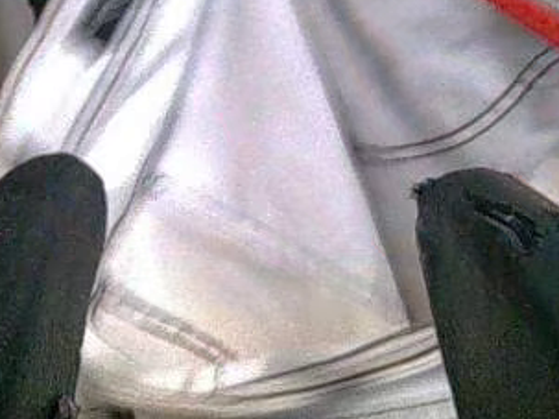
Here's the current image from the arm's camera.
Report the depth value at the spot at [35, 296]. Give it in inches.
3 inches

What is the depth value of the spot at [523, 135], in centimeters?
24 centimeters

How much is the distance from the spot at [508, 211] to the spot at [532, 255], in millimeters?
8 millimeters

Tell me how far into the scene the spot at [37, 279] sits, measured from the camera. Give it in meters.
0.07 meters

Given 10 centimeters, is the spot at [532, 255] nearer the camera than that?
yes

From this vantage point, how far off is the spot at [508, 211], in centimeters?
8 centimeters

